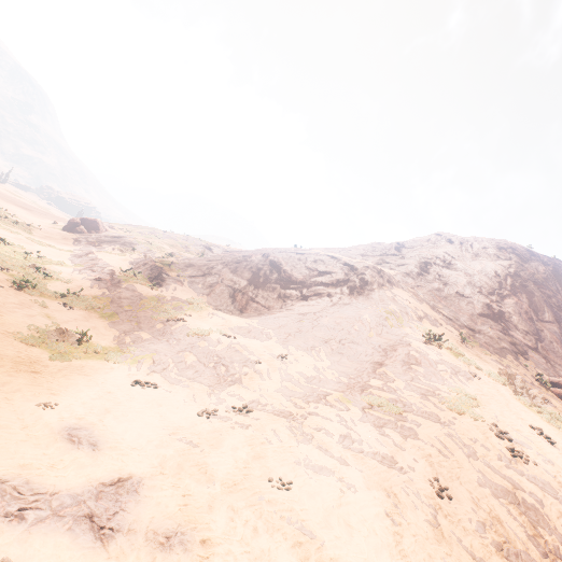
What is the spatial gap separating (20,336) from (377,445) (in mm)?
11315

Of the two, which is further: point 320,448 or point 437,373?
point 437,373

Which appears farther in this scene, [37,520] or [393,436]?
[393,436]

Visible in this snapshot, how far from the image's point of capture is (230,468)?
276 inches

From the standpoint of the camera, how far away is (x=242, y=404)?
10.3m

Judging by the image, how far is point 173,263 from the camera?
2791 cm

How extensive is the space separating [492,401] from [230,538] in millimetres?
11609

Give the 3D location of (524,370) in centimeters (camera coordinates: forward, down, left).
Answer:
(2064, 542, -1471)

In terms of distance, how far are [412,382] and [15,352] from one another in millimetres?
13110

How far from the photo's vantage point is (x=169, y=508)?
18.5 ft

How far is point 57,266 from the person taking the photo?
22283 millimetres

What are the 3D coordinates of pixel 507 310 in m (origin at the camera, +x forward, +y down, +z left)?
(28.29, 2.46, -18.81)

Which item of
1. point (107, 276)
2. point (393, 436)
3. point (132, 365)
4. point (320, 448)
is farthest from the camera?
point (107, 276)

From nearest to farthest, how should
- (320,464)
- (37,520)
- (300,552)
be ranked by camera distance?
(37,520)
(300,552)
(320,464)

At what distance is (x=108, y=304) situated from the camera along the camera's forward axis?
18.2m

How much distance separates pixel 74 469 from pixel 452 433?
937 cm

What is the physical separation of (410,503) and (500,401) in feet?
27.8

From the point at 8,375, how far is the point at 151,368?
422 centimetres

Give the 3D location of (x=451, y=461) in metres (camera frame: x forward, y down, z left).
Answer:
(8.66, 4.50, -4.27)

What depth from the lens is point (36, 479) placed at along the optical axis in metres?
5.51

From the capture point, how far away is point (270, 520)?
5850 mm

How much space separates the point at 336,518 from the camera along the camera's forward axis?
621cm

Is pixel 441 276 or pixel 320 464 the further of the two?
pixel 441 276
